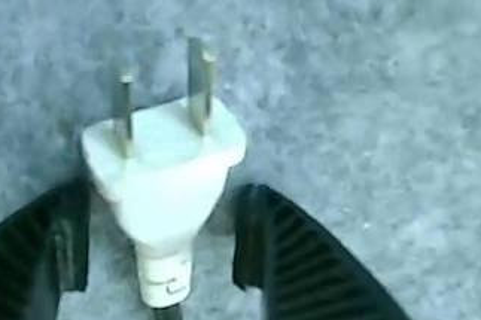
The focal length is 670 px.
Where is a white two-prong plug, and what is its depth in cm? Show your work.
Position in the image: (161, 160)
Edges: (109, 202), (245, 146)
Size in pixels = sqrt((245 - 109)^2 + (202 - 146)^2) = 147 px
Actual size ≈ 2.3 cm
Depth = focal length * actual size / size in pixels = 670 * 2.3 / 147 = 10.5 cm
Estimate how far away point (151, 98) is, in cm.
11.0
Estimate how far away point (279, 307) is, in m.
0.091
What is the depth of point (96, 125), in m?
0.112
